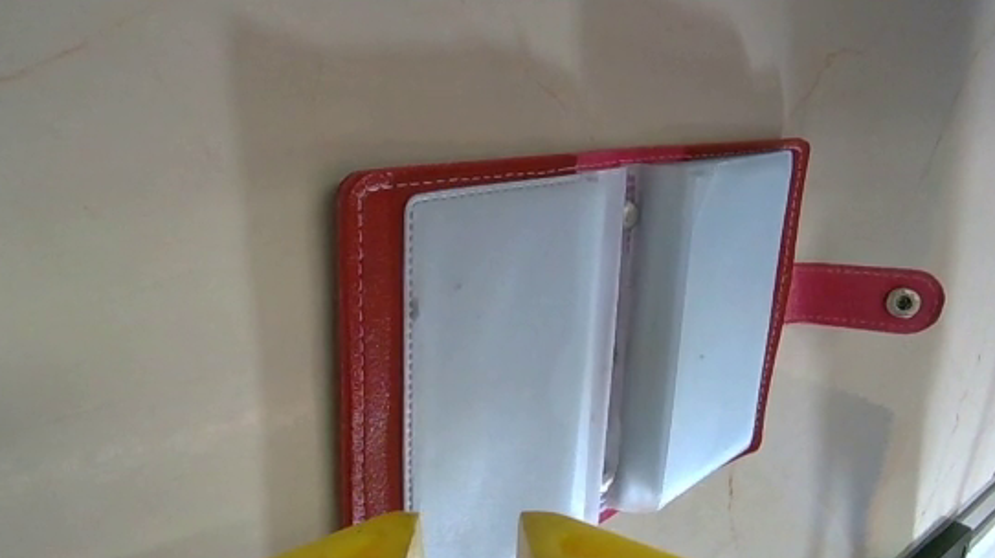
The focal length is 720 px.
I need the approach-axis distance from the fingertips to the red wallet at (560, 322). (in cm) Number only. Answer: 7.1
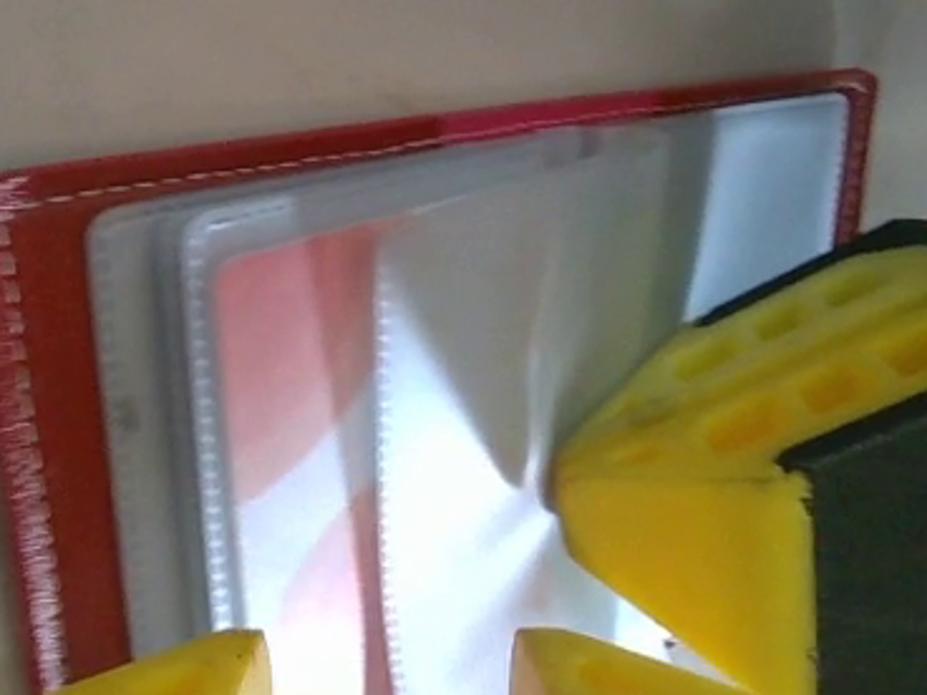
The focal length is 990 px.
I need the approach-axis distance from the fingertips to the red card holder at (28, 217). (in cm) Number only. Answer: 2.0
